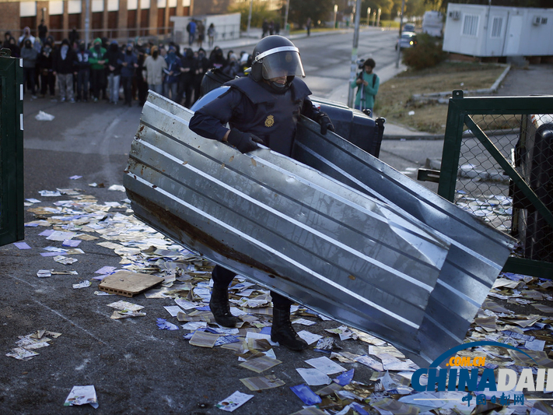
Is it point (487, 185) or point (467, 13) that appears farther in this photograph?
point (467, 13)

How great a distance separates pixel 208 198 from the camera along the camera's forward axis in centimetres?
395

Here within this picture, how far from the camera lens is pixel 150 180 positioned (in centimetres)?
433

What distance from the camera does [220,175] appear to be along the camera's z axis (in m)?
3.88

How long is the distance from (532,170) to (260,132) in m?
2.55

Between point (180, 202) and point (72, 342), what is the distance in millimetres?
1195

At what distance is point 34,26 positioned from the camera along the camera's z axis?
30661mm

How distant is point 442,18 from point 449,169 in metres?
39.9

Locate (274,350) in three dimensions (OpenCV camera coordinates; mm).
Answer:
(-11, 992, 3979)

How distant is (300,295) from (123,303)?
161 cm

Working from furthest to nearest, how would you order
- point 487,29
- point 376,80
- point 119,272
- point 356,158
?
point 487,29 > point 376,80 > point 119,272 > point 356,158

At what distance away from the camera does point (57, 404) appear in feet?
10.4

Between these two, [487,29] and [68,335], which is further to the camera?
[487,29]

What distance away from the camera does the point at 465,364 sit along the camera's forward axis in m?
3.84

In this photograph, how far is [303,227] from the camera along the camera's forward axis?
11.5ft

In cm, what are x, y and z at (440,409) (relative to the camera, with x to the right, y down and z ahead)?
(96, 118, 336)

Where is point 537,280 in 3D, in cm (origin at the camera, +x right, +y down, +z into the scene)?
(248, 69, 546)

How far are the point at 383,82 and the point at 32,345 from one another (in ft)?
78.1

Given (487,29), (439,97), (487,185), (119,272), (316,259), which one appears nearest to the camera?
(316,259)

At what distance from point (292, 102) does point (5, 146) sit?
6.86ft

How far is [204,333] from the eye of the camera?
414 cm

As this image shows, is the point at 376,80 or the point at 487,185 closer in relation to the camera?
the point at 487,185

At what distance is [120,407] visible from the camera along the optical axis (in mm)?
3188
